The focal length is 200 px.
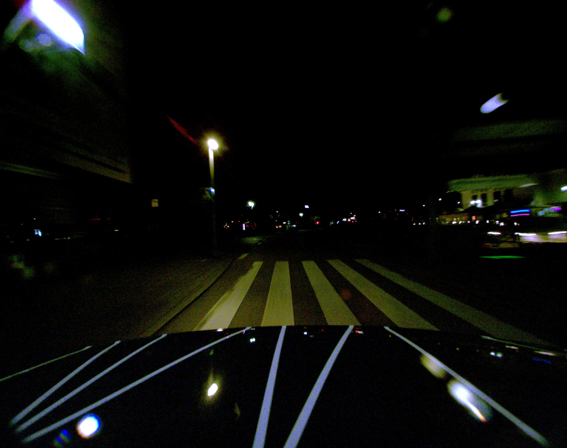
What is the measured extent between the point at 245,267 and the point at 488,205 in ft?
127

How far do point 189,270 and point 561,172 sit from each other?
43.7 meters

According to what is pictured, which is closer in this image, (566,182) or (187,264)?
(187,264)

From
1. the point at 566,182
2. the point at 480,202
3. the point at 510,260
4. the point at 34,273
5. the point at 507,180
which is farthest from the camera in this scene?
the point at 480,202

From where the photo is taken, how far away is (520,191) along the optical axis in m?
29.2

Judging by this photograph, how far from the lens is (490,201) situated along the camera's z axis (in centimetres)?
3385

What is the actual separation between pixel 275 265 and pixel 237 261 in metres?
2.07

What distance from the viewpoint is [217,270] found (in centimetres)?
710

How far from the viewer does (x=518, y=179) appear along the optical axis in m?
7.55

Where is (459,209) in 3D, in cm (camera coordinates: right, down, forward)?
(3164, -310, 3599)

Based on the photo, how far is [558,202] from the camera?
27.4m

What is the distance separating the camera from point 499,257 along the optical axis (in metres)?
6.48

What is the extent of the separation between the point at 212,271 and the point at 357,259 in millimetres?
5487

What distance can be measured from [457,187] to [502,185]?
5.23 feet

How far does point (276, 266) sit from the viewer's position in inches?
302

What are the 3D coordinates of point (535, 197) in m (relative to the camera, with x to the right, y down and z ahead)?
(34.68, -3.97, 27.55)

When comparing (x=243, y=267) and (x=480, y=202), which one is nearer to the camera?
(x=243, y=267)

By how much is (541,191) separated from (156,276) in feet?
149

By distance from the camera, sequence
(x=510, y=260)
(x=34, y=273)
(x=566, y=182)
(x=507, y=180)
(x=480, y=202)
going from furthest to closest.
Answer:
(x=480, y=202), (x=566, y=182), (x=507, y=180), (x=510, y=260), (x=34, y=273)

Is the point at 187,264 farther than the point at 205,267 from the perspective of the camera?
Yes

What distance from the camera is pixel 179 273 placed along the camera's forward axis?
6859 millimetres

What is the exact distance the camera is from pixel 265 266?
25.4ft

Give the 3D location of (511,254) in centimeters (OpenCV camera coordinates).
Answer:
(790, 99, 693)
